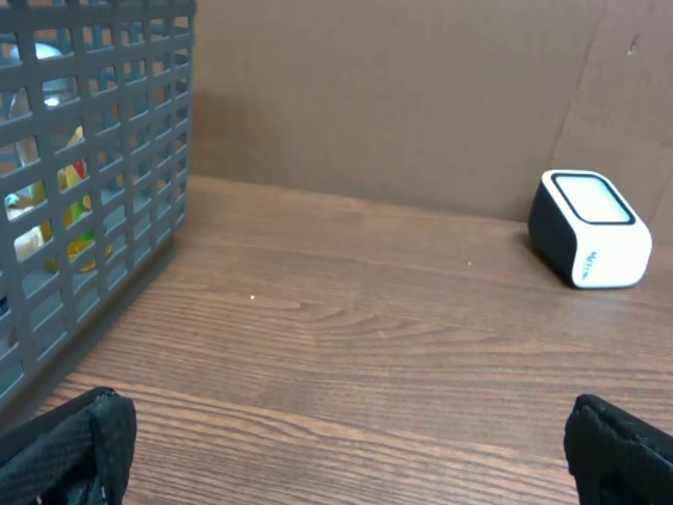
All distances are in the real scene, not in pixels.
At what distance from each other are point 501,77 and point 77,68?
0.458 meters

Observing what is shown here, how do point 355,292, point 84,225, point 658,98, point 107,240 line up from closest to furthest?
1. point 84,225
2. point 107,240
3. point 355,292
4. point 658,98

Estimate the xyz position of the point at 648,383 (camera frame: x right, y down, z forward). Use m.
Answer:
(0.250, 0.105, 0.355)

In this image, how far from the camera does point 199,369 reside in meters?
0.331

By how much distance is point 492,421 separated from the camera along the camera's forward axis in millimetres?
311

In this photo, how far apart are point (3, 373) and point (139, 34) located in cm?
22.3

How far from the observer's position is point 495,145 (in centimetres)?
57.3

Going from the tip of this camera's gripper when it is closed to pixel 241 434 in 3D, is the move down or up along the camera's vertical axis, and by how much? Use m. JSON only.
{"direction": "down", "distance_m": 0.080}

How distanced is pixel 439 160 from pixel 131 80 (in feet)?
1.305

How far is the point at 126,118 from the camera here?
296mm

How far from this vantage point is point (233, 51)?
586mm

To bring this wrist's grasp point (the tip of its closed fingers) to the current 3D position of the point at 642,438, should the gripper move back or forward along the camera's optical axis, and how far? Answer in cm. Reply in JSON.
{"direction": "back", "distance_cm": 2.2}

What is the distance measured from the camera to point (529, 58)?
52.0cm

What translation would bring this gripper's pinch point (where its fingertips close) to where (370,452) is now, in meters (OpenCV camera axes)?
(0.020, 0.091, 0.188)

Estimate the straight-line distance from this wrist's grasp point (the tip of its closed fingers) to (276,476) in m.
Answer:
0.198

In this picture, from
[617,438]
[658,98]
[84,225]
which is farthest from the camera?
[658,98]

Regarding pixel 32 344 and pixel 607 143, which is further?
pixel 607 143

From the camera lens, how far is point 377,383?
33.4cm

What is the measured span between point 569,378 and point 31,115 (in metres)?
0.391

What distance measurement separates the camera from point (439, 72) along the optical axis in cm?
54.7

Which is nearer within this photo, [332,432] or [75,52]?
[75,52]

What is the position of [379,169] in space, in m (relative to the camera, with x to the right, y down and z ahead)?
(0.059, -0.113, 0.619)

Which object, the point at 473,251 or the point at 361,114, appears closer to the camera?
the point at 473,251

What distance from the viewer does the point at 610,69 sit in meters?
0.508

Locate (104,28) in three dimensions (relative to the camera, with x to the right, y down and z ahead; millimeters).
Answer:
(-137, -132, 270)

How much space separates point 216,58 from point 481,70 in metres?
0.335

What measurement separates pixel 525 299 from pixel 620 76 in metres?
0.292
